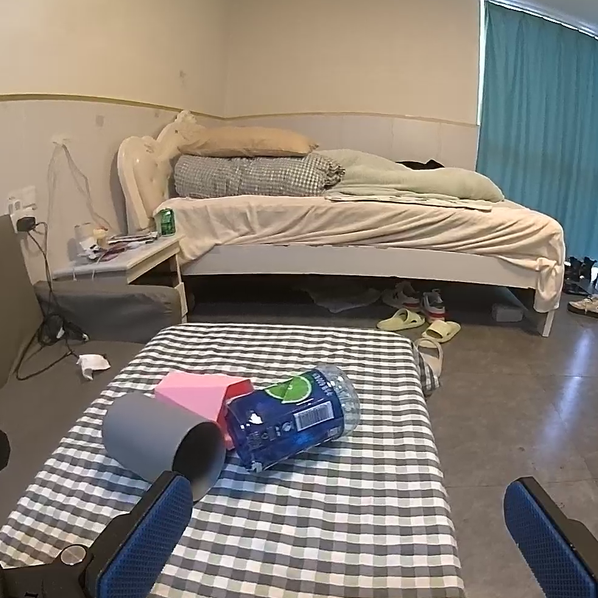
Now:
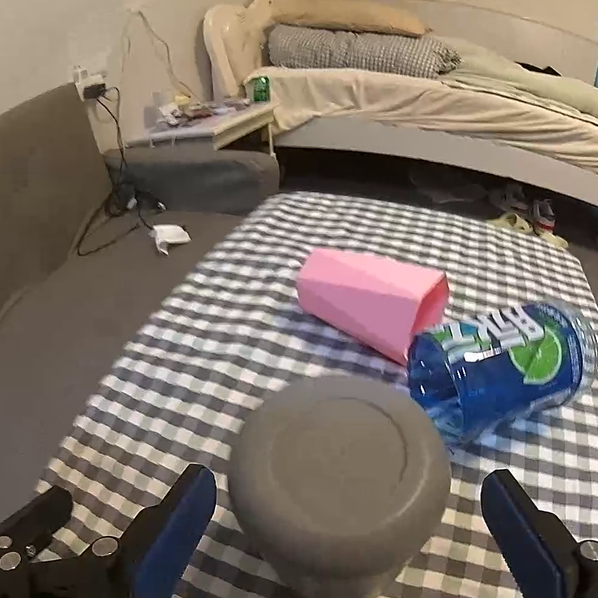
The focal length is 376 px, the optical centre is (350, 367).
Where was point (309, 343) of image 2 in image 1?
hidden
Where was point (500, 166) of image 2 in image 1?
[384, 267]
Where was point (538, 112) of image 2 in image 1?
[413, 210]
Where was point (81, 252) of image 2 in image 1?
[20, 376]
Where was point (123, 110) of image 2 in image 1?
[50, 243]
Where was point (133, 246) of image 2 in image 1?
[63, 372]
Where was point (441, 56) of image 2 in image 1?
[325, 172]
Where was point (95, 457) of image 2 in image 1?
[41, 507]
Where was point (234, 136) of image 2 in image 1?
[145, 269]
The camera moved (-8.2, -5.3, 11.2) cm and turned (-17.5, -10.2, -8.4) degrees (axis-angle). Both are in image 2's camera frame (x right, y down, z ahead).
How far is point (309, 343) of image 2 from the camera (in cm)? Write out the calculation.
Match in image 1: hidden, so can't triangulate
Estimated depth ≈ 27.2 cm
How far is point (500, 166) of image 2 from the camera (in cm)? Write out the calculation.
Match in image 1: (384, 267)
Lens distortion: too large to triangulate
Estimated depth ≈ 126.4 cm
